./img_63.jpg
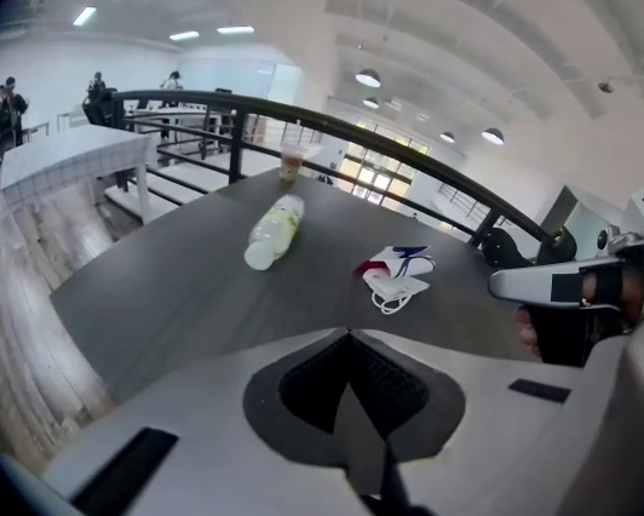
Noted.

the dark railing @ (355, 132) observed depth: 663 millimetres
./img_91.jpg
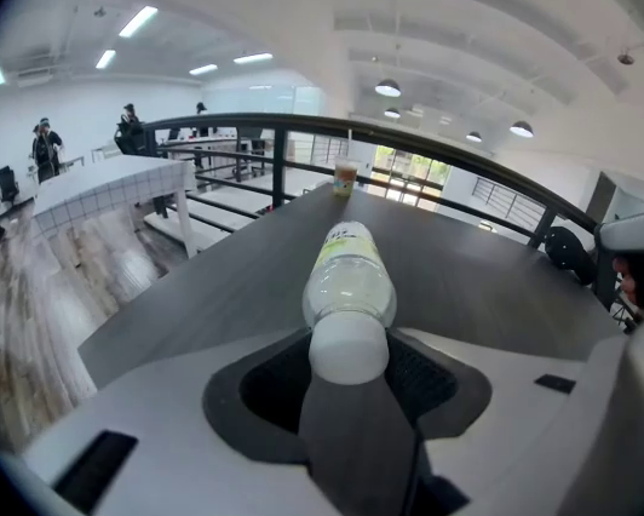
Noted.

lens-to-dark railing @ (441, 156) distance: 578 millimetres
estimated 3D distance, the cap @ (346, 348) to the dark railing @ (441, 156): 815 millimetres
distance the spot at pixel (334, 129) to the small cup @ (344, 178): 308 millimetres
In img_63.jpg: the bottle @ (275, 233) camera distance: 289 millimetres
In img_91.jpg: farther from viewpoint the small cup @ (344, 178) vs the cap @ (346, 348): the small cup
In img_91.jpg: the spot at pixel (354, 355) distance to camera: 83 millimetres
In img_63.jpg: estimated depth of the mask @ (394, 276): 271 millimetres
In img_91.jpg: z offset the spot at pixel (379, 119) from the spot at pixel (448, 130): 845 millimetres
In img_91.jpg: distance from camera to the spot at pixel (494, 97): 2450 millimetres
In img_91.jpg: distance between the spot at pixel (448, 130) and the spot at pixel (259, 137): 5847 millimetres
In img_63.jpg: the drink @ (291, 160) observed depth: 588 millimetres
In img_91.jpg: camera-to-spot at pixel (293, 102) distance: 4133 millimetres
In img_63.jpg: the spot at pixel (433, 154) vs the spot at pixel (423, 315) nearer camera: the spot at pixel (423, 315)
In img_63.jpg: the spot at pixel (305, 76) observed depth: 3540 millimetres
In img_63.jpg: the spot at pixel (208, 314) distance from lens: 215 millimetres
